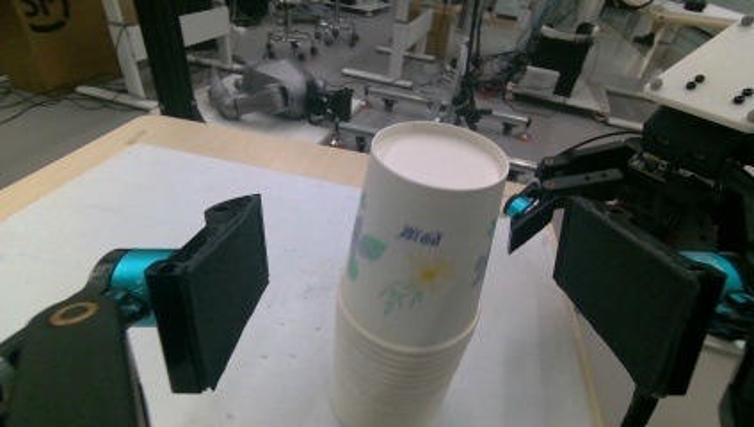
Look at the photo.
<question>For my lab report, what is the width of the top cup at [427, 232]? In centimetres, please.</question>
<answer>5.3 centimetres</answer>
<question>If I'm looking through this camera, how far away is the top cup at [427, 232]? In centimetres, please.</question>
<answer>13.6 centimetres</answer>
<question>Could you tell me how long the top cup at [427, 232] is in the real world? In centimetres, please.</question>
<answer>9.6 centimetres</answer>
